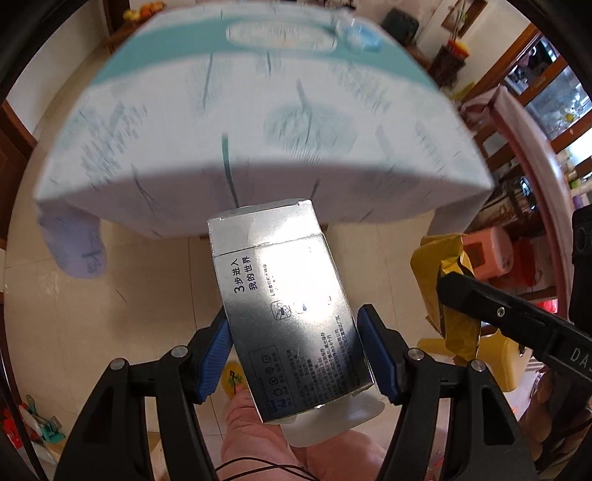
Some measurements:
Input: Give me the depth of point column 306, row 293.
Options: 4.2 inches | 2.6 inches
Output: 4.2 inches
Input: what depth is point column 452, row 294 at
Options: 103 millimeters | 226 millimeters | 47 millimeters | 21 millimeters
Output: 103 millimeters
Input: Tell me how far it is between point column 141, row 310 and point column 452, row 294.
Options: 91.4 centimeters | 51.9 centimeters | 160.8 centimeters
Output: 91.4 centimeters
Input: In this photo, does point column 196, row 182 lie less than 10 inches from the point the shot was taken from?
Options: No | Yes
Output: Yes
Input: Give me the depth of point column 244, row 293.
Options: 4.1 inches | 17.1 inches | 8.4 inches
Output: 4.1 inches
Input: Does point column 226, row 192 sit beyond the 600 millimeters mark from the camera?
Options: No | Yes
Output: No
